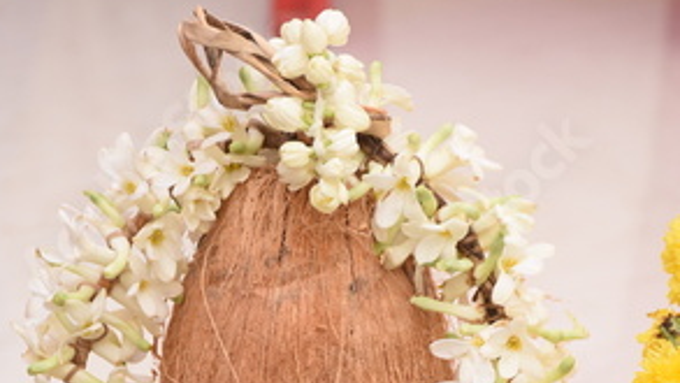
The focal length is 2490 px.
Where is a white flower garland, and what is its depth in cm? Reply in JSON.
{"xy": [335, 172], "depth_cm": 82.6}
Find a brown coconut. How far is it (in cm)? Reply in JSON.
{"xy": [300, 372], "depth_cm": 84.3}
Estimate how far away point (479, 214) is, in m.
0.840
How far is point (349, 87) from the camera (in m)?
0.834
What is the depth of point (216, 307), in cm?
85.2
